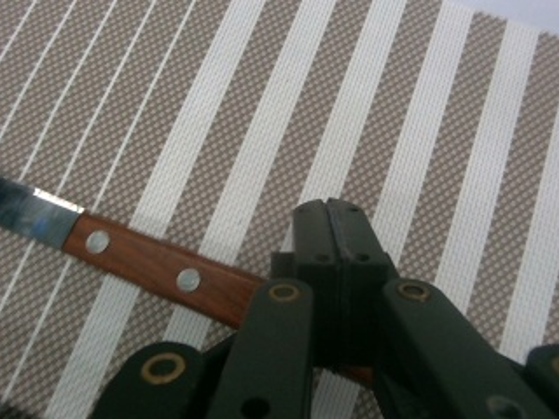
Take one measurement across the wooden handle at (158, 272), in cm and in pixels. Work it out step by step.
True size: about 1.4 cm
Edge pixels: (151, 292), (171, 244)
Size in the image = sqrt((171 - 151)^2 + (292 - 244)^2) = 52 px
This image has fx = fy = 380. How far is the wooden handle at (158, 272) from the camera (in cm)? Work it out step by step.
Depth = focal length * true size / size in the image = 380 * 1.4 / 52 = 10.2 cm
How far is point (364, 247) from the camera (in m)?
0.079
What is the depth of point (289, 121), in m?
0.120
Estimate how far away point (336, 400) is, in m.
0.103
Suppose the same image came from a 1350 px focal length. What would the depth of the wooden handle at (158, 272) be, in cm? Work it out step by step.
Depth = focal length * true size / size in the image = 1350 * 1.4 / 52 = 36.3 cm
